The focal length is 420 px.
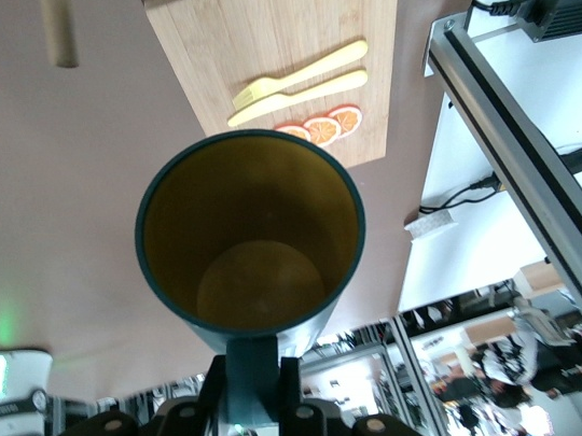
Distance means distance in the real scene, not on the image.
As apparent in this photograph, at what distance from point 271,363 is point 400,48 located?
18.41 inches

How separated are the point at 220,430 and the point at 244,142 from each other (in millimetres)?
101

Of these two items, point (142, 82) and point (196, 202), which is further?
point (142, 82)

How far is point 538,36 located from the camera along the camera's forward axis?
489 mm

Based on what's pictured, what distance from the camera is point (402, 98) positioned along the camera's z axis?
578 millimetres

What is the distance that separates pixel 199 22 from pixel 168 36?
3.3cm

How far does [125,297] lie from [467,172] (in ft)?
2.40

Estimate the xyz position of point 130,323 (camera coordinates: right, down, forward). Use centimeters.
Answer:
(-38.6, 25.5, 98.6)

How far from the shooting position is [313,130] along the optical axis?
55.9cm

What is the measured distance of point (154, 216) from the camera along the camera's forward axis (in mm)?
154

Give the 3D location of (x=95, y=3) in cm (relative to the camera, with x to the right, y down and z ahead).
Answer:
(-17.3, -19.0, 37.2)

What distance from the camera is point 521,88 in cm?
64.6

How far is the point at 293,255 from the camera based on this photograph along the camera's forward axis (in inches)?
8.35

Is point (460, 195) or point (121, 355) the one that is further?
point (121, 355)

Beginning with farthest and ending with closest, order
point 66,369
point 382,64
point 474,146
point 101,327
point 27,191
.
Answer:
1. point 66,369
2. point 101,327
3. point 474,146
4. point 27,191
5. point 382,64

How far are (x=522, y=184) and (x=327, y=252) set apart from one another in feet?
0.97

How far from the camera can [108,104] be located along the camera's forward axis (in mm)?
462

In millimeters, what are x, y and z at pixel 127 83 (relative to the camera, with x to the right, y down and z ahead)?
(-174, -143, 447)

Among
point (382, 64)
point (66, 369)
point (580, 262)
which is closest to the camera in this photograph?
point (580, 262)

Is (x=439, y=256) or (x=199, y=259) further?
(x=439, y=256)

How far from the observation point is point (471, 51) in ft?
1.57

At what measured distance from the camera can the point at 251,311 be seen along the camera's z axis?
200mm

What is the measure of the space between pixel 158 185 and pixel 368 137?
49.6cm
